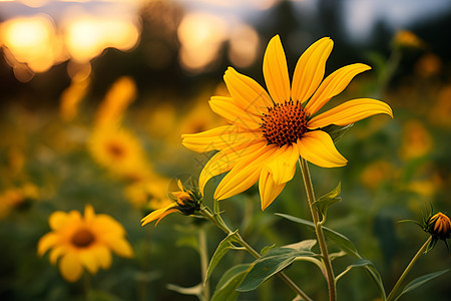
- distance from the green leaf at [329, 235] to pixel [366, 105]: 5.6 cm
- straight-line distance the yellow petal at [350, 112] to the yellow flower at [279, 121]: 3.5 cm
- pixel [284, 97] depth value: 30.5 cm
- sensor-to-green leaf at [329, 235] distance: 27.3 cm
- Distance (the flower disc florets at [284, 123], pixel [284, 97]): 2.0 cm
